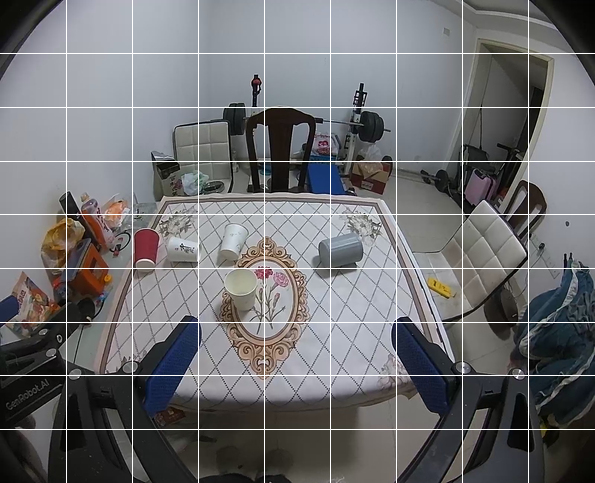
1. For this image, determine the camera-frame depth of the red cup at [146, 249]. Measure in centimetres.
54.1 cm
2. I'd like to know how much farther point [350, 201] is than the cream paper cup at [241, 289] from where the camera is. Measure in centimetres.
37.8 cm
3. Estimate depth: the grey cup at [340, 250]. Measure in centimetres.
57.5 cm
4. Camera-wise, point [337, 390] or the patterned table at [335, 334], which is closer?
point [337, 390]
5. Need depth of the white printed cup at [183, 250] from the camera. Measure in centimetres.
55.8 cm
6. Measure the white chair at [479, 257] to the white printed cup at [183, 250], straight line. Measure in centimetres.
121.8 cm
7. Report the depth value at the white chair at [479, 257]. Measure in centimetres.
84.2 cm
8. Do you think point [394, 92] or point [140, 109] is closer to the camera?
point [140, 109]
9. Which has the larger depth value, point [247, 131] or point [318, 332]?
point [247, 131]
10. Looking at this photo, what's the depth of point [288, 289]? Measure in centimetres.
56.6 cm
